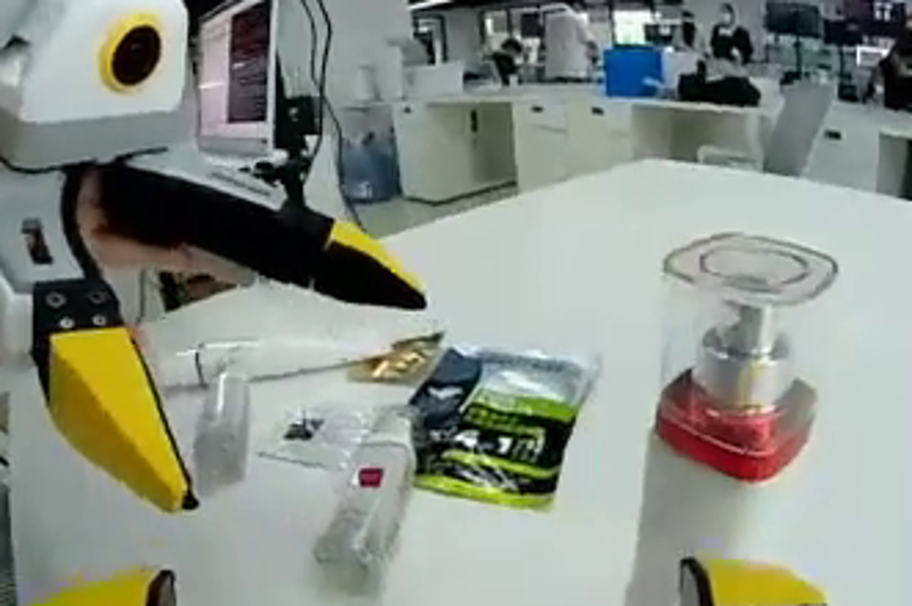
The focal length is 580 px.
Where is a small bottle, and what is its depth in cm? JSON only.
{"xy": [359, 544], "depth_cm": 24.4}
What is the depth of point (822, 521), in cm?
23.4
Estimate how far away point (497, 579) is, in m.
0.248
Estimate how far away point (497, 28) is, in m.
5.341
